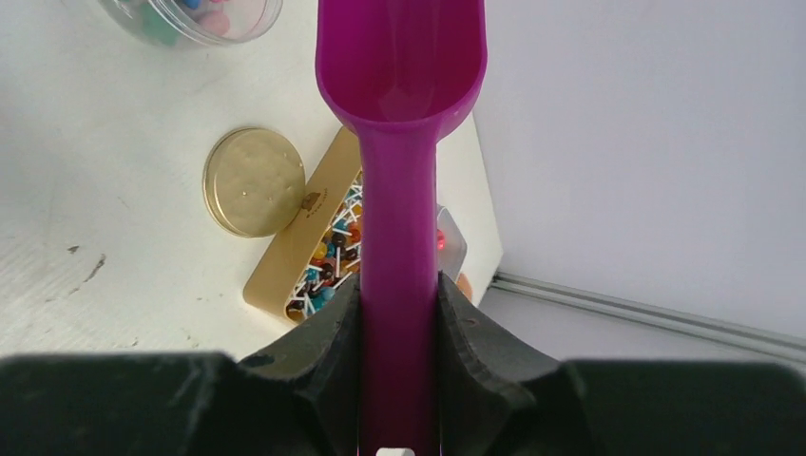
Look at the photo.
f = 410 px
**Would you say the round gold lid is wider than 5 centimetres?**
yep

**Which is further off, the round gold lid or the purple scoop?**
the round gold lid

